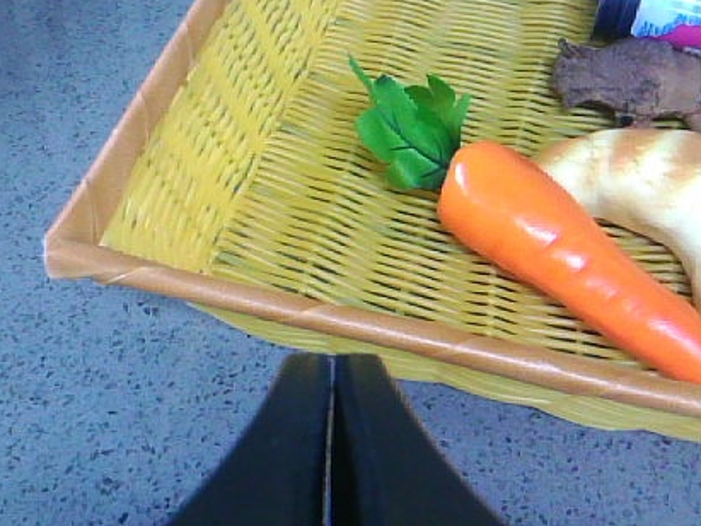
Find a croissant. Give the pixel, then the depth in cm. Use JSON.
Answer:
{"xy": [696, 221], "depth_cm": 32.0}

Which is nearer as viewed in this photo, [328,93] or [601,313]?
[601,313]

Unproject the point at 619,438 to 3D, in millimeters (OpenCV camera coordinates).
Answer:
(95, 61, 305)

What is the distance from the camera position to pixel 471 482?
0.291 meters

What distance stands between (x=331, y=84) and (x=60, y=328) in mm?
167

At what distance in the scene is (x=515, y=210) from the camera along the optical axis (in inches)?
12.26

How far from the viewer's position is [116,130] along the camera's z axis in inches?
10.72

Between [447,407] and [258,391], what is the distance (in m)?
0.069

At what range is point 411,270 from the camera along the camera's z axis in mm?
328

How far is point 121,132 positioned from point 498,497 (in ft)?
0.571

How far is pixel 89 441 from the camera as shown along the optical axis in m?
0.293

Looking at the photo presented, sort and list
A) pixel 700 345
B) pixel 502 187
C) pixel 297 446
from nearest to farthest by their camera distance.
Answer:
pixel 297 446 < pixel 700 345 < pixel 502 187

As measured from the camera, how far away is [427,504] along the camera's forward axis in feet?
0.258

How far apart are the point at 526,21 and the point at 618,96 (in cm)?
8.0

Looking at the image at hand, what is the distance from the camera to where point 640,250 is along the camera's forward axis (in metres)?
0.339

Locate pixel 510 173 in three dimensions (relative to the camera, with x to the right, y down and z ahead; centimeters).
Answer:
(6.1, -3.4, 31.8)

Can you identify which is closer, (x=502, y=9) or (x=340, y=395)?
(x=340, y=395)

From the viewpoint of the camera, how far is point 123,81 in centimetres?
39.9
